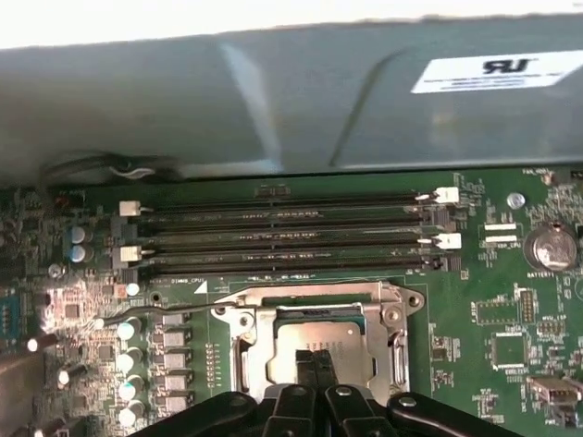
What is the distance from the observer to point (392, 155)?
0.505 ft

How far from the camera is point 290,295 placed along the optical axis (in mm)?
177

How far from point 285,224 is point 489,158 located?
3.93 inches

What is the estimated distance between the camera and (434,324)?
0.18 meters

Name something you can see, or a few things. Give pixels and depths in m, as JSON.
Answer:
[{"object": "lowered cpu cover", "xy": [249, 345], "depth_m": 0.174}]

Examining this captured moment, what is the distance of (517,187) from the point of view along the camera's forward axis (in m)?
0.18

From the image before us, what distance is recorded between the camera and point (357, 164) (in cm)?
17.2

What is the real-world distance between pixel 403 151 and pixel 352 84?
7.5 centimetres

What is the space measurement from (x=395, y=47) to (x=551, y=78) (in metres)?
0.04

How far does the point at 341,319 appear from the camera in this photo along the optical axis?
17.2 cm

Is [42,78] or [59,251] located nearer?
[42,78]

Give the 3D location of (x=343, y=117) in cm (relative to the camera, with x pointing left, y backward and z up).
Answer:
(-1.4, -9.8, 2.7)

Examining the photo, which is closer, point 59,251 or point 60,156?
point 60,156

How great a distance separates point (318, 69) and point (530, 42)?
0.117 feet

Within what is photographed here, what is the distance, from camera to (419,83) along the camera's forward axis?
77mm

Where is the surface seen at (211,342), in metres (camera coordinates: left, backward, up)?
(0.039, -0.178, -0.061)

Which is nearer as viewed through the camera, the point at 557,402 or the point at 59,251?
the point at 557,402

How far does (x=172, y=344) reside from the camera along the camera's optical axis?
17.2cm
